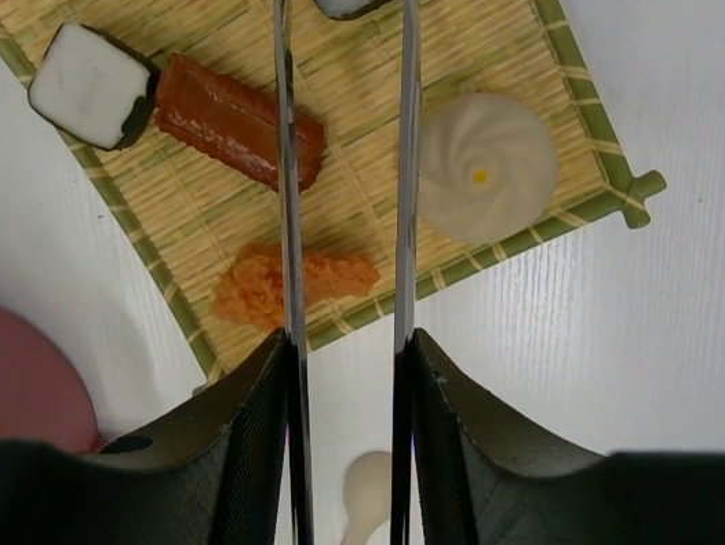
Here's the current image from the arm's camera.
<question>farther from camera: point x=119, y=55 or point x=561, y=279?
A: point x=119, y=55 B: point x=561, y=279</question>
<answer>B</answer>
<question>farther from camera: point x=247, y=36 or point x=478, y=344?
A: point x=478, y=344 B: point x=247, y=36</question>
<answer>A</answer>
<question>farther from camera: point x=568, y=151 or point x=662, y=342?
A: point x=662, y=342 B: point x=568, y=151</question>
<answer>A</answer>
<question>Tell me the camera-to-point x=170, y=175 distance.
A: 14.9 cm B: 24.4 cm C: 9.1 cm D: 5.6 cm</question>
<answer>B</answer>
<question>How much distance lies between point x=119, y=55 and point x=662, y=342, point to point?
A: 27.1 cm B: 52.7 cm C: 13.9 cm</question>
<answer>A</answer>
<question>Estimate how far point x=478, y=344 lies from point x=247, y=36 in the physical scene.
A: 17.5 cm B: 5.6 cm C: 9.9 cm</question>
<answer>A</answer>
